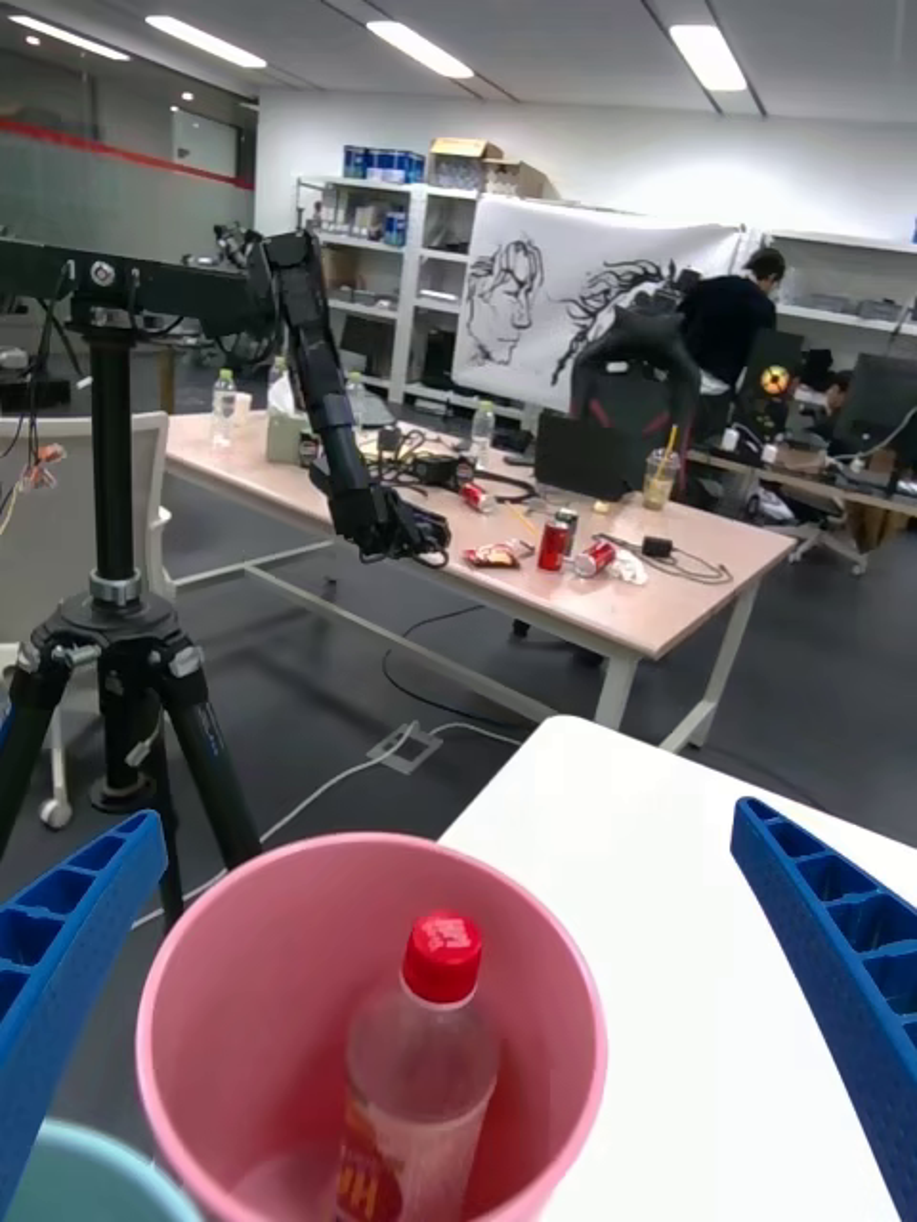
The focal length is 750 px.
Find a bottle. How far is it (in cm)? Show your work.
Position in the image: (405, 1098)
Edge pixels: (347, 1063), (496, 1074)
Size in pixels = √((496 − 347)² + (1074 − 1063)²) = 149 px
True size ≈ 6.0 cm
Distance from the camera = focal length × true size ÷ size in pixels = 750 × 6.0 ÷ 149 = 30.2 cm
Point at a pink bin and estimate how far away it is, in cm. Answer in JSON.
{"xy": [201, 993], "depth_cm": 28.8}
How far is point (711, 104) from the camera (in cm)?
537.8
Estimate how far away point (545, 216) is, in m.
5.63
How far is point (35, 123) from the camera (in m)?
5.71
